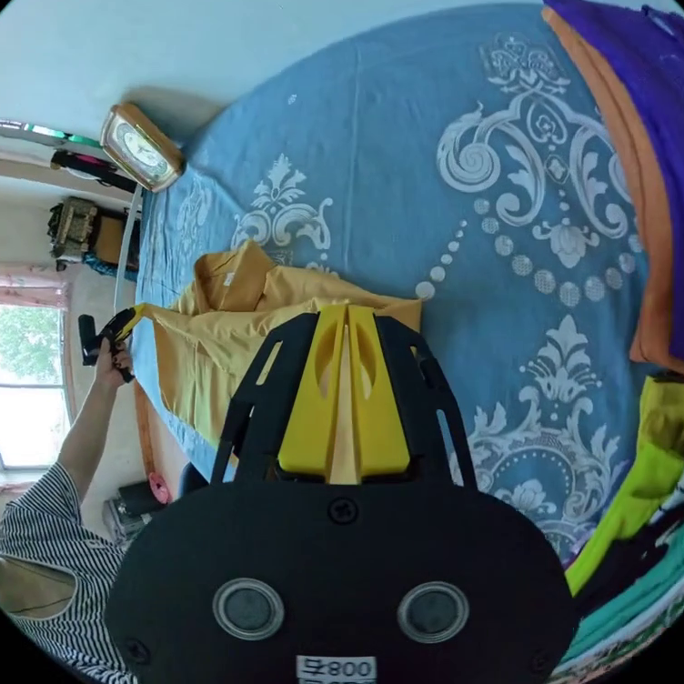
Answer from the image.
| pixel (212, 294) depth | 0.583 metres. |
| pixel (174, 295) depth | 0.845 metres. |
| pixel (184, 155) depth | 0.842 metres. |
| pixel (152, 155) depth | 0.810 metres. |
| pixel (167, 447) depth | 3.318 metres. |
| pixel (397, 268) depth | 0.335 metres. |
